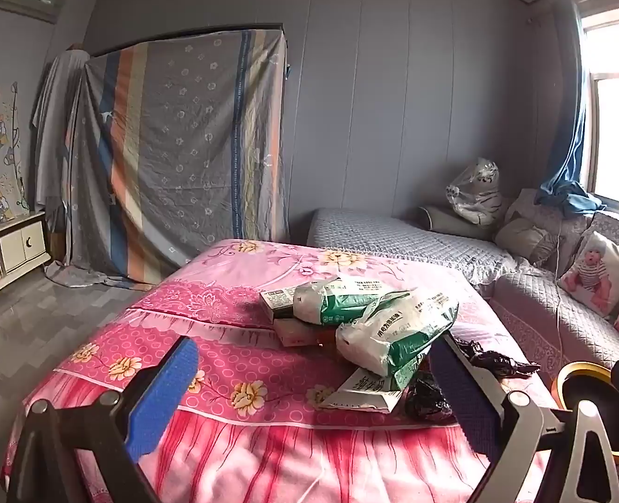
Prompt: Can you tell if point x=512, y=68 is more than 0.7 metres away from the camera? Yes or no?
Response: yes

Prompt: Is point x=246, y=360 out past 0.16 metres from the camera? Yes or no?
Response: yes

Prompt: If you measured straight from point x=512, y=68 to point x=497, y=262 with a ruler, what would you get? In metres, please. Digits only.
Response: 1.93

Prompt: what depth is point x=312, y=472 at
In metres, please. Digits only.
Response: 0.20

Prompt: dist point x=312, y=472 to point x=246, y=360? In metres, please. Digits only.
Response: 0.18

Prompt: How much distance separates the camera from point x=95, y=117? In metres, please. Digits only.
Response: 1.38

